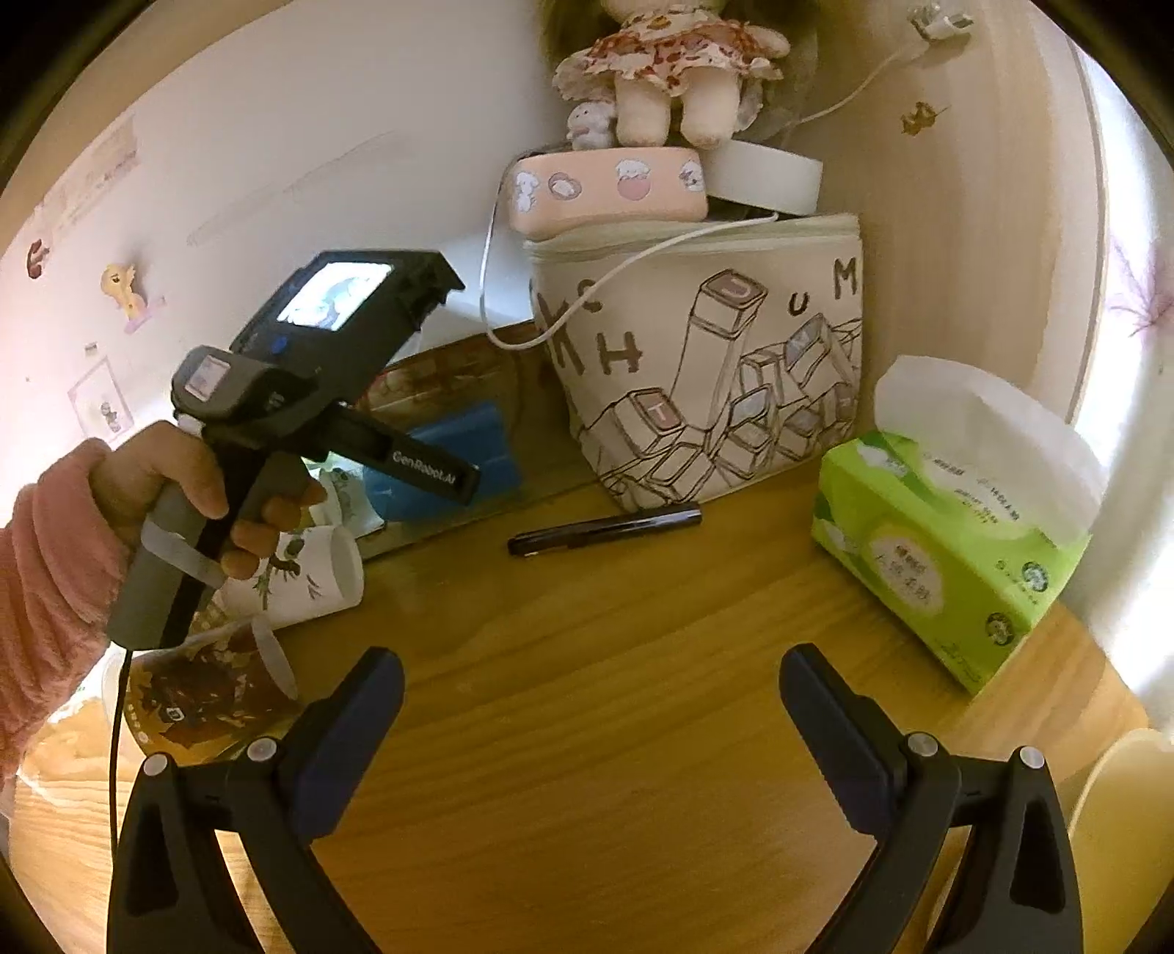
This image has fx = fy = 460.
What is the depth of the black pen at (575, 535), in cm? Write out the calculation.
Actual size ≈ 11.6 cm
Edge pixels: (507, 548), (701, 512)
Size in pixels = sqrt((701 - 507)^2 + (548 - 512)^2) = 197 px
Depth = focal length * actual size / size in pixels = 460 * 11.6 / 197 = 27.1 cm
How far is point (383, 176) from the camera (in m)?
0.217
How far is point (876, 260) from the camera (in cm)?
21.0
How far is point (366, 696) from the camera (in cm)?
8.7
